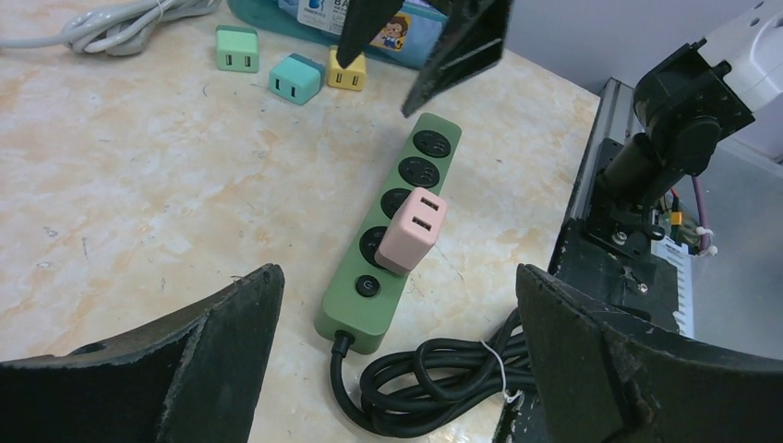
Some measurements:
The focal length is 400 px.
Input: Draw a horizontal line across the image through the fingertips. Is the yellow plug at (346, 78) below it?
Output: No.
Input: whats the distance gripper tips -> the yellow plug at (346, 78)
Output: About 0.337 m.
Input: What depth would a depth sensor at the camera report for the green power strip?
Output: About 0.256 m.
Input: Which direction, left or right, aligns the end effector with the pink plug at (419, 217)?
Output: Right.
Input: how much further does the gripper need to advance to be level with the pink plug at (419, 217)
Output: About 0.077 m.
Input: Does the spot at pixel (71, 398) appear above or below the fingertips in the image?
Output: Below.
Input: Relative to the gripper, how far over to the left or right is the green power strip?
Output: Left by 0.022 m.
